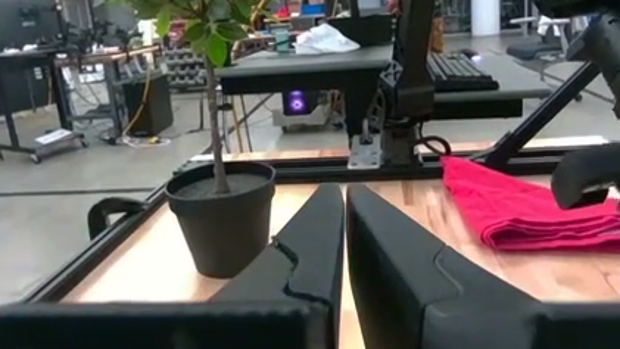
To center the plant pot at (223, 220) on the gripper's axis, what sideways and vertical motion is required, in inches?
Move the gripper 3.6 in left and 8.2 in down.
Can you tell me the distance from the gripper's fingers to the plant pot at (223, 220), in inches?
15.8 in from the fingertips.
